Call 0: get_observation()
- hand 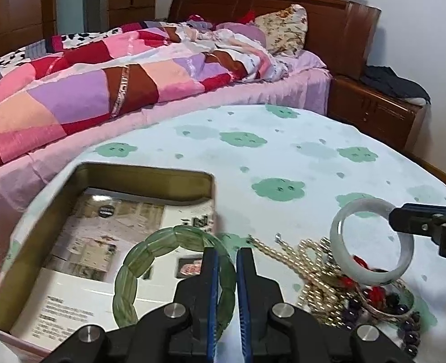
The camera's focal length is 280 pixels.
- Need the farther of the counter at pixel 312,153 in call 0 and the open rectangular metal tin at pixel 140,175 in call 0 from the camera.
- The farther one is the counter.
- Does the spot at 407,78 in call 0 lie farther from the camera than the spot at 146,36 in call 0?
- Yes.
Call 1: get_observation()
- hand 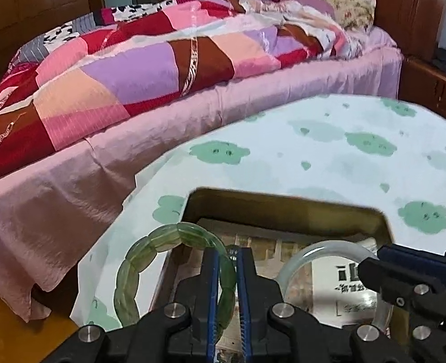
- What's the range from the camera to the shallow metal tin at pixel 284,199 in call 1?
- Estimated at 19.7cm.
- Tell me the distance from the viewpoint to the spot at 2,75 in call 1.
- 207.9cm or so.
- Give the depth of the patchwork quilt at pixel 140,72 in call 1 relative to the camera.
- Around 67.7cm.
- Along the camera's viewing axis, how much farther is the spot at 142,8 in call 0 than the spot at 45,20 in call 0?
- By about 73.5cm.
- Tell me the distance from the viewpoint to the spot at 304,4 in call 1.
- Estimated at 120.3cm.
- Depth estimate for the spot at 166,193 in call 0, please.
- About 29.7cm.
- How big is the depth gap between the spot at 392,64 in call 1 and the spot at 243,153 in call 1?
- 81.8cm behind.
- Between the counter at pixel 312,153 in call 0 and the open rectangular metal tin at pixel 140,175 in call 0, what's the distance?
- They're about 25.2cm apart.
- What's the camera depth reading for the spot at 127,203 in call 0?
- Estimated at 29.0cm.
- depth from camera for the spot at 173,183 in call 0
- Maybe 28.8cm.
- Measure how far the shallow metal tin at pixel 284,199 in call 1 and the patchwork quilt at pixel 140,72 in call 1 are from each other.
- Straight line: 62.8cm.
